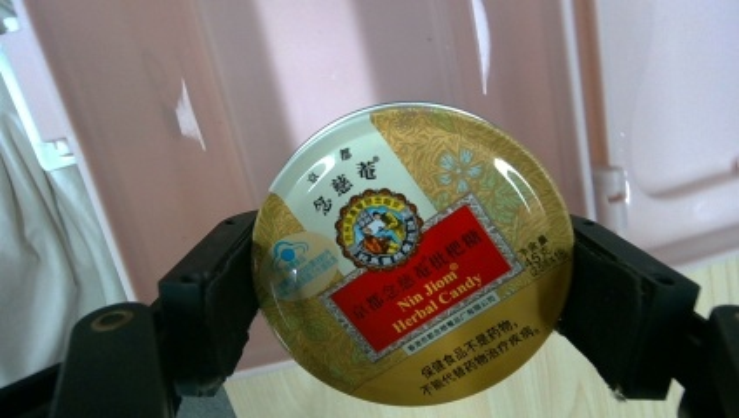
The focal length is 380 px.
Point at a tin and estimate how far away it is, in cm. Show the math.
Position in the image: (410, 253)
Edges: (253, 254), (570, 254)
Apparent span = 570 - 253 = 317 px
True span ~ 6.2 cm
Depth = focal length * true span / apparent span = 380 * 6.2 / 317 = 7.4 cm
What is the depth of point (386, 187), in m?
0.07
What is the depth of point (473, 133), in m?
0.07
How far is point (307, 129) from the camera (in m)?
0.24
